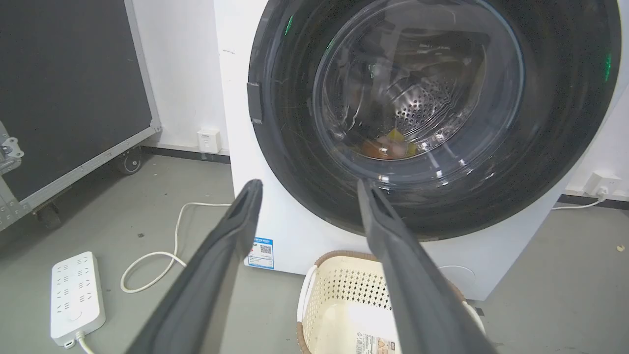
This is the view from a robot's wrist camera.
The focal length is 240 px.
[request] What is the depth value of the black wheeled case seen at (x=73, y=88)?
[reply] 0.688 m
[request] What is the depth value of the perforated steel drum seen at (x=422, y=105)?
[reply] 0.396 m
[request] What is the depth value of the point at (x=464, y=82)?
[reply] 0.365 m
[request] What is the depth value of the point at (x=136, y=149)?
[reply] 1.029 m
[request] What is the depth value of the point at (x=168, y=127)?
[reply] 1.093 m
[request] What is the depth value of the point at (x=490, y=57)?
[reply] 0.333 m
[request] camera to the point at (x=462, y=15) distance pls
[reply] 0.309 m
